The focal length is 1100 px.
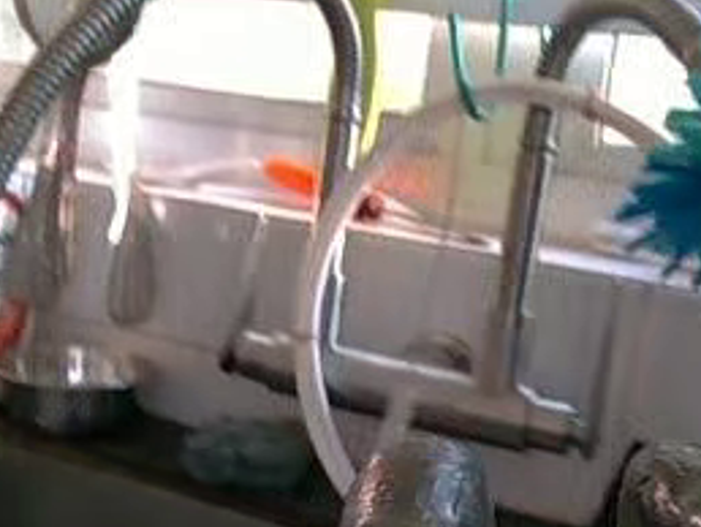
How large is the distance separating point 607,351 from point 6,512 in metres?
0.338

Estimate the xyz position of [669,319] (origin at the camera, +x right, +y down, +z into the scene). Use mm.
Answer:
(145, 25, 482)

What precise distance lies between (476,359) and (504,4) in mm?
169

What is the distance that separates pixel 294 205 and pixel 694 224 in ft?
1.065

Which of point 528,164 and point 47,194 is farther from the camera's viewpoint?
point 47,194

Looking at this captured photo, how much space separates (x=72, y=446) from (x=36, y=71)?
25.2 cm

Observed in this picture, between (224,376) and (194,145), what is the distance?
0.149 meters

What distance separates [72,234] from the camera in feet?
2.046

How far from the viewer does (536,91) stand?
461 mm

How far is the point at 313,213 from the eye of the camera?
0.574m

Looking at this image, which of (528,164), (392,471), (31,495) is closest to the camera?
(392,471)

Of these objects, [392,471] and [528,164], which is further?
[528,164]

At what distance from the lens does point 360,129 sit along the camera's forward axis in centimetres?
52.4

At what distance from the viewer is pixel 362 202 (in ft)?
1.817

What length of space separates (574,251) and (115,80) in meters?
0.277

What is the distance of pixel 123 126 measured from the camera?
62.4 cm

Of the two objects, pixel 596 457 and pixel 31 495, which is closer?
pixel 596 457

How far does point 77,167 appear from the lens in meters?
0.624

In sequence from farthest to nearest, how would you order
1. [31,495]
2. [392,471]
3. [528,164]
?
[31,495] > [528,164] > [392,471]

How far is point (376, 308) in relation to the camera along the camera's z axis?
0.559 m

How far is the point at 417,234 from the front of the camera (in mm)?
555

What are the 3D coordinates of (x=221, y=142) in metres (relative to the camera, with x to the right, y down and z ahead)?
(-0.077, -0.071, 0.672)

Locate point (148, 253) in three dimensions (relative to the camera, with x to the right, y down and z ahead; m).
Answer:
(-0.112, -0.004, 0.619)
